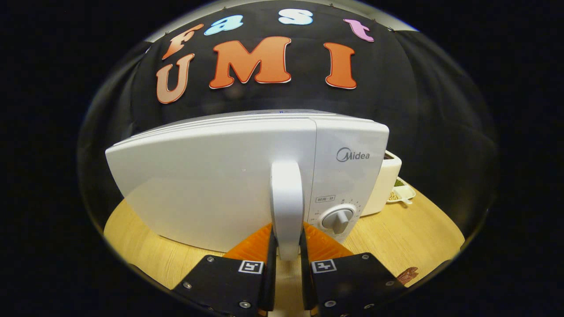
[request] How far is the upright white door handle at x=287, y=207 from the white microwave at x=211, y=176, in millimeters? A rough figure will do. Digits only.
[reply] 70
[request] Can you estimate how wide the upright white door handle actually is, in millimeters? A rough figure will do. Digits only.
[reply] 21
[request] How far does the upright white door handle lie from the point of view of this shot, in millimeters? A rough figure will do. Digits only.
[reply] 91
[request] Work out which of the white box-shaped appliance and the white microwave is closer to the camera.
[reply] white microwave
